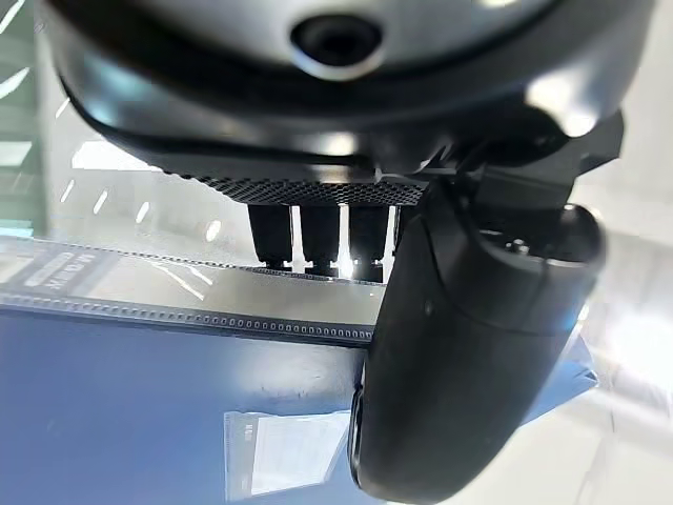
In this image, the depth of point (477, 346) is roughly 6.0 centimeters.
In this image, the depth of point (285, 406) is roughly 12.2 centimeters.
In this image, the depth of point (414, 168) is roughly 6.1 centimeters.
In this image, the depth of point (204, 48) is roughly 4.5 centimeters.
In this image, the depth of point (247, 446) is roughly 13.9 centimeters.
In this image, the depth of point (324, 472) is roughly 15.0 centimeters.
